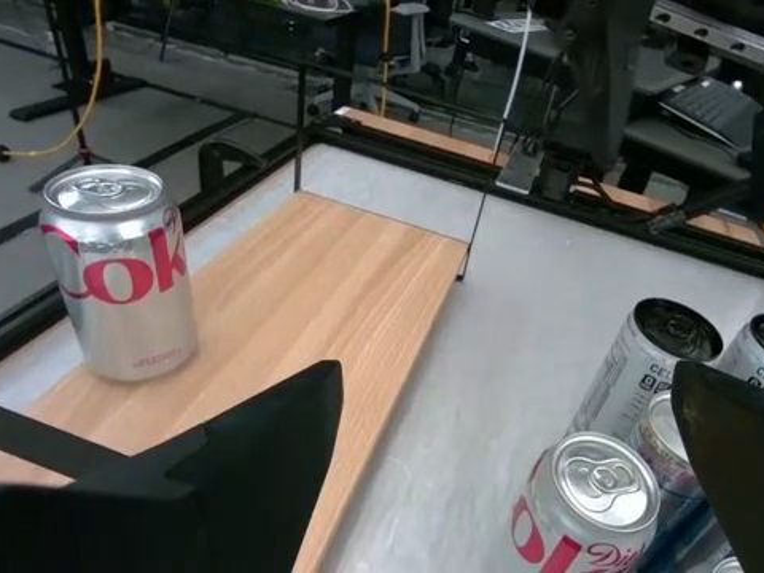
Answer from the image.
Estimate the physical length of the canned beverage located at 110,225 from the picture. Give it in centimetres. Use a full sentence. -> The estimate for the length of the canned beverage located at 110,225 is 12.8 cm.
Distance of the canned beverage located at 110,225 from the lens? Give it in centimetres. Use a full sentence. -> In this image, the depth of the canned beverage located at 110,225 is roughly 26.2 cm.
